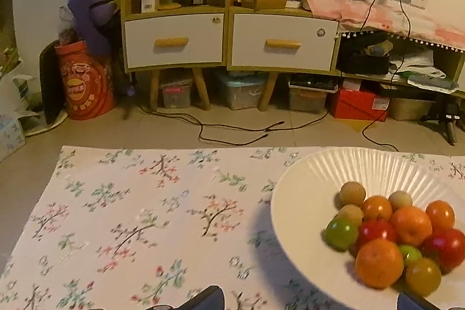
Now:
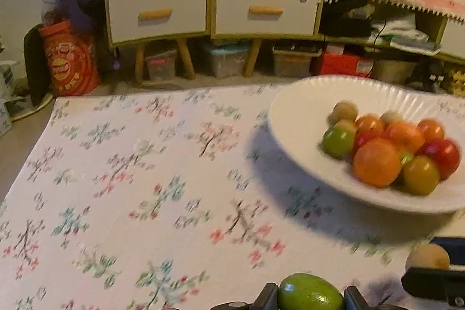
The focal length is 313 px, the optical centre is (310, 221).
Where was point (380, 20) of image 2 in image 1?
[398, 56]
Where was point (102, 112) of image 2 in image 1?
[108, 167]
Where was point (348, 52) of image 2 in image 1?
[364, 88]
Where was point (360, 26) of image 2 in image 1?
[377, 63]
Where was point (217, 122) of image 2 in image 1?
[220, 196]
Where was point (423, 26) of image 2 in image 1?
[441, 62]
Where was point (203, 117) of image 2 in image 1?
[207, 188]
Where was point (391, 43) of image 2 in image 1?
[409, 81]
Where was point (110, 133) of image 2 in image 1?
[114, 196]
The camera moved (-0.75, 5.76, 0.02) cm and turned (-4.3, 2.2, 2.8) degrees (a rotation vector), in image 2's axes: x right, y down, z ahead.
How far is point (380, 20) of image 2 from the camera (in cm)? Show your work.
Match in image 1: (398, 56)
Lens distortion: too large to triangulate
Estimated depth ≈ 103.3 cm
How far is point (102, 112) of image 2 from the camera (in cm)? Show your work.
Match in image 1: (108, 167)
Lens distortion: too large to triangulate
Estimated depth ≈ 30.1 cm
